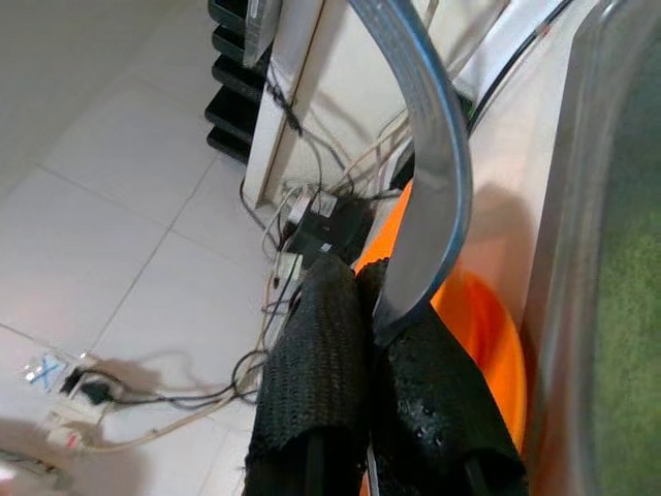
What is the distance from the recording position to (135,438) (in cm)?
72.5

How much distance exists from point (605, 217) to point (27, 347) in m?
0.880

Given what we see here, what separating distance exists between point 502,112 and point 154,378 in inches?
27.77

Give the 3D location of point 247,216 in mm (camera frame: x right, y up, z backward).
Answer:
(-171, 56, -893)

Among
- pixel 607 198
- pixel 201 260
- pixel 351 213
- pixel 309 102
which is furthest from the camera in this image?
pixel 201 260

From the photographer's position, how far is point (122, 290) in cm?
79.9

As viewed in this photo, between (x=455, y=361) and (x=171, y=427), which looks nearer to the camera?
(x=455, y=361)

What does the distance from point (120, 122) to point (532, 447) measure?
96.9 centimetres

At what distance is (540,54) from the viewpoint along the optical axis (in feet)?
1.135

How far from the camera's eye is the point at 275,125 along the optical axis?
0.627m

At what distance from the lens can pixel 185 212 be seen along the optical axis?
2.845 feet

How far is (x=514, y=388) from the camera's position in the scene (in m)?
0.176

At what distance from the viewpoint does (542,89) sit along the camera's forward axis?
31.3 cm

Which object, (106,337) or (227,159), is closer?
(106,337)

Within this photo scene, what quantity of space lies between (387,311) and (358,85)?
497mm

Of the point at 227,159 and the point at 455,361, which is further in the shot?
the point at 227,159

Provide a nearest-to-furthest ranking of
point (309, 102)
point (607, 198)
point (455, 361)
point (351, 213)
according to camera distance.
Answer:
point (455, 361), point (607, 198), point (309, 102), point (351, 213)

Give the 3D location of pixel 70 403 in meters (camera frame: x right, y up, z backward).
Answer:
(-0.451, -0.284, -0.728)

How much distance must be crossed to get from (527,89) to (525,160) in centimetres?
9.0

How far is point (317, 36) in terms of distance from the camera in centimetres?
47.9

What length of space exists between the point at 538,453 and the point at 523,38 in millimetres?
352

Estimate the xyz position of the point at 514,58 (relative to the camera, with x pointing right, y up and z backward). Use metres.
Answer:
(0.169, 0.165, -0.368)

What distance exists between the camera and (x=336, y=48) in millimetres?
484
